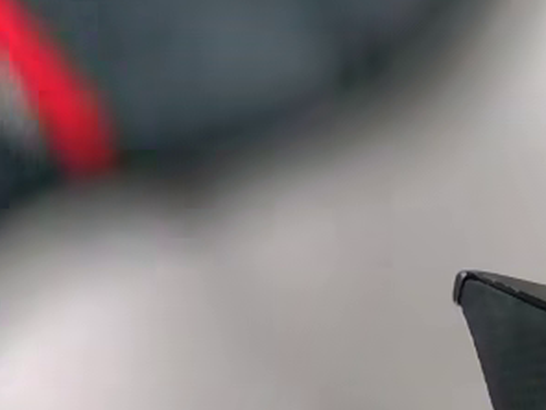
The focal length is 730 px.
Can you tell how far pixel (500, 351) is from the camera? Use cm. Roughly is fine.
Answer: 10cm
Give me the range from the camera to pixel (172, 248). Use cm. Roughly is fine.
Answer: 20cm
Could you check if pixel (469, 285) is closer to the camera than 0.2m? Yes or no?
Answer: yes
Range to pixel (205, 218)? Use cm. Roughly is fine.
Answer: 20cm
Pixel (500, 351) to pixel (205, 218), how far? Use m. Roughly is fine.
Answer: 0.11m
